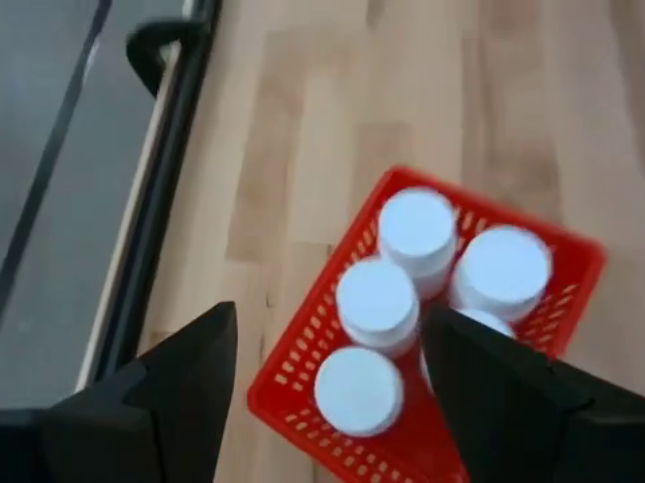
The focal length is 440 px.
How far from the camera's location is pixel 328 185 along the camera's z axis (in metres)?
0.315

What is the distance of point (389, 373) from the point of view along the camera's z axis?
0.190m

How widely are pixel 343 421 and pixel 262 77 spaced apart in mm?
291

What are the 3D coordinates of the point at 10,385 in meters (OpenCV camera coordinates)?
(-0.959, 0.444, 1.253)

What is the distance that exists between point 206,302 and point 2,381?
1.388 metres

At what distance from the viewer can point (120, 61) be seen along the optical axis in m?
1.705

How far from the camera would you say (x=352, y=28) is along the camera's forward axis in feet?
1.210

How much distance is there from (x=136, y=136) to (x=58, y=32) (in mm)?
829

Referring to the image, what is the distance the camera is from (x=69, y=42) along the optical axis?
1822 mm

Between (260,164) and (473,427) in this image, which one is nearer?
(473,427)

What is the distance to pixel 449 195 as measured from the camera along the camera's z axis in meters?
0.235

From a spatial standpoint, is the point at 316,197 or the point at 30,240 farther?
the point at 30,240

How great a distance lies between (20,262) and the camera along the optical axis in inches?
56.05

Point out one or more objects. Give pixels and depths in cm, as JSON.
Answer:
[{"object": "basket", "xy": [301, 352], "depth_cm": 22.6}, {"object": "bottle caps", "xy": [376, 298], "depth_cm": 20.2}]

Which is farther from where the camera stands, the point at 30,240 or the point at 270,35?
the point at 30,240

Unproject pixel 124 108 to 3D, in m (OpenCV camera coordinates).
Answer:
(-0.752, -0.507, 1.598)

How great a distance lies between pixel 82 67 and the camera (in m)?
1.739

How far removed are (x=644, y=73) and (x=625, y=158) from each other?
2.70 inches
